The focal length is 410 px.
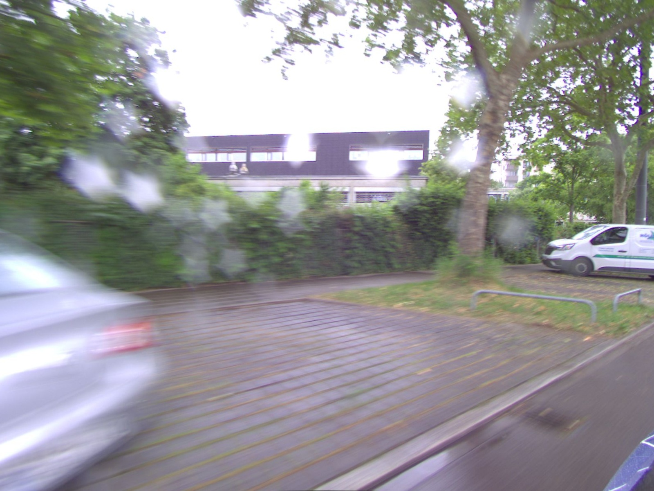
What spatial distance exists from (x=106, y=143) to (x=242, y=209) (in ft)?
37.0

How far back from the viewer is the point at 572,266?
1474 centimetres

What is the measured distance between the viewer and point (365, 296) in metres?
7.92

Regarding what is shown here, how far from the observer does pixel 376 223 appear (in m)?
12.3

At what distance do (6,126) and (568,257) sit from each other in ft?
73.8

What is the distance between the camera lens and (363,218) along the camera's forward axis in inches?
474

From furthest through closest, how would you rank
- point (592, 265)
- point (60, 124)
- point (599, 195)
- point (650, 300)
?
point (599, 195), point (592, 265), point (650, 300), point (60, 124)

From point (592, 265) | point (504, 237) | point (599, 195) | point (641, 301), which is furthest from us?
point (599, 195)

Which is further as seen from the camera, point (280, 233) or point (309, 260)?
point (309, 260)

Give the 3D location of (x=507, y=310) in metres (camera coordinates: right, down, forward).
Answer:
(3.24, 1.12, 7.27)

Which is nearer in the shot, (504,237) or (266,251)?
(266,251)

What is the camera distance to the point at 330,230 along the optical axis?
1107 centimetres

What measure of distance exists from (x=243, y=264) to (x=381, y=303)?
11.5 ft

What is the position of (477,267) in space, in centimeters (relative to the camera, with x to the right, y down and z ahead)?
(313, 44, 845)

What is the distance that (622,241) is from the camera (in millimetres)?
14046

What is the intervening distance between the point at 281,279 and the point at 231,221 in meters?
1.81

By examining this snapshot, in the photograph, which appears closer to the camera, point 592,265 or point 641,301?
point 641,301

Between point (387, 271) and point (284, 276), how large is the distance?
3703 millimetres

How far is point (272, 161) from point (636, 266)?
41039 millimetres

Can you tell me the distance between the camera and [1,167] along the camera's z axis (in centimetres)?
1674

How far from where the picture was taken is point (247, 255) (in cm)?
950

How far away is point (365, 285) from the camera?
890cm

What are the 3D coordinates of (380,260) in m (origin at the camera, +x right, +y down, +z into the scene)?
(1.64, 0.45, 12.42)
